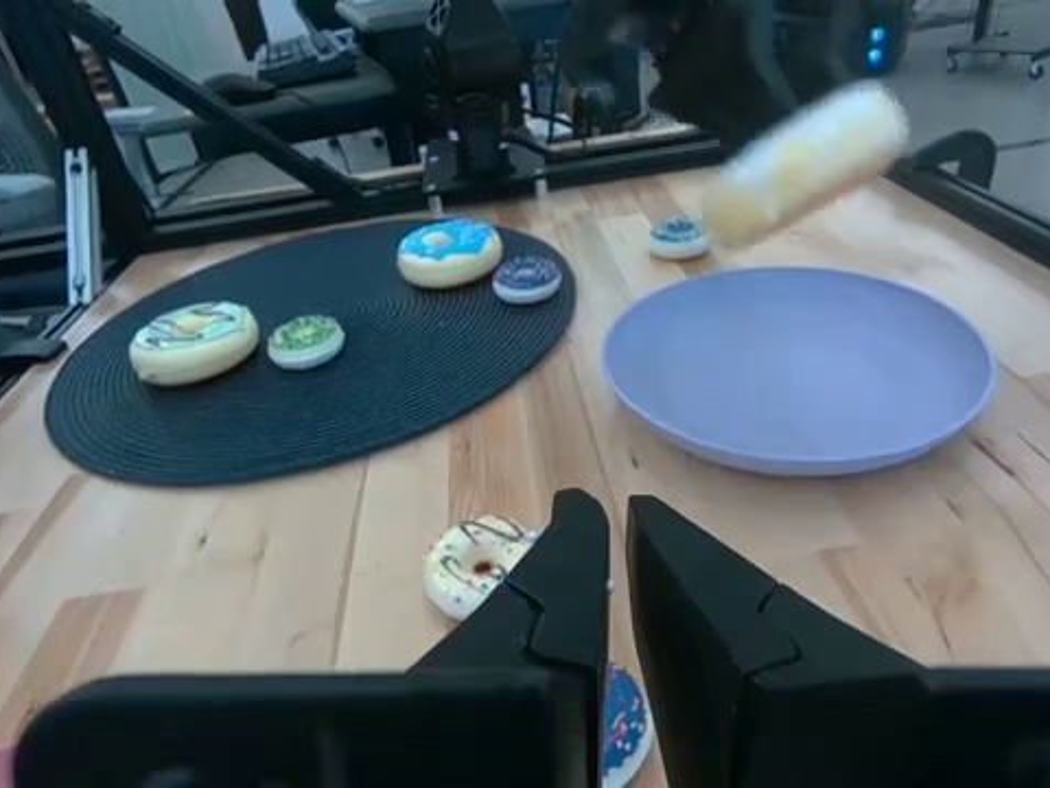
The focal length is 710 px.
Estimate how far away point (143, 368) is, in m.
0.460
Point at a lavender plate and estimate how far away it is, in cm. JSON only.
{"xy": [799, 371], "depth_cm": 39.3}
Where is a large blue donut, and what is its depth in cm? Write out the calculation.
Location: (469, 233)
Edges: (398, 247), (493, 232)
Size in pixels = sqrt((493 - 398)^2 + (247 - 232)^2) = 96 px
True size ≈ 7.6 cm
Distance from the camera = focal length * true size / size in pixels = 710 * 7.6 / 96 = 56.2 cm
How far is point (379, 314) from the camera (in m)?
0.520
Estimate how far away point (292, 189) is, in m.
0.765
